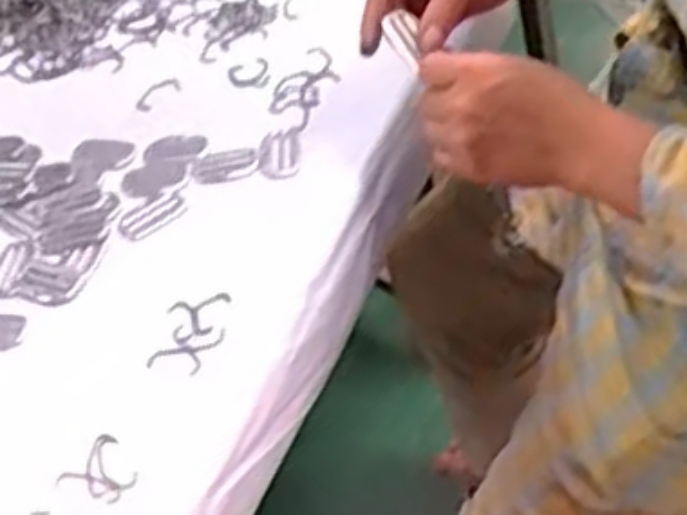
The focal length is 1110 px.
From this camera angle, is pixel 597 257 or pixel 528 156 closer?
pixel 528 156

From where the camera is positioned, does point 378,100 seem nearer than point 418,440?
Yes

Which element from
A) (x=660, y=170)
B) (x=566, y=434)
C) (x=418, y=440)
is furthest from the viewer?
(x=418, y=440)

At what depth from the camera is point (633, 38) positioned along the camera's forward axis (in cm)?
68.6

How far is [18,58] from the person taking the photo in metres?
0.898

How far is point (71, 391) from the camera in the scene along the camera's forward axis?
64.6 centimetres

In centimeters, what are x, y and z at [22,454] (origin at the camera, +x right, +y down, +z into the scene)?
(-17.7, 10.9, 62.5)

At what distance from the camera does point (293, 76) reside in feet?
2.710

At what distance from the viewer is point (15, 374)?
66.9 cm

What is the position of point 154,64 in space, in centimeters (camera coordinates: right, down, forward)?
(-14.6, -15.0, 86.7)

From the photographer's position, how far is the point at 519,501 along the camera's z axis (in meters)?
0.786

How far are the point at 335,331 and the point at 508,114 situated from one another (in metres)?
0.175

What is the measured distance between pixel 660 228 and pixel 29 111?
488mm

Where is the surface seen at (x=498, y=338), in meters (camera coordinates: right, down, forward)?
(0.147, 0.077, 1.047)

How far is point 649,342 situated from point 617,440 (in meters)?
0.067

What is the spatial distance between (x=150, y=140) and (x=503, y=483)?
362 millimetres

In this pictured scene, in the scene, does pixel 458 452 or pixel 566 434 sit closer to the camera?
pixel 566 434

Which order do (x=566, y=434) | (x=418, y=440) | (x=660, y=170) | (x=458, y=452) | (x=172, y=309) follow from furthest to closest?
(x=418, y=440), (x=458, y=452), (x=566, y=434), (x=172, y=309), (x=660, y=170)

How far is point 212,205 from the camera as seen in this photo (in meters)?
0.753

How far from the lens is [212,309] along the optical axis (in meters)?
0.680

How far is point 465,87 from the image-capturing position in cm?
64.6

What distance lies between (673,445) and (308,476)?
95.1cm

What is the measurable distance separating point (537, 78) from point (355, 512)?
106.6cm
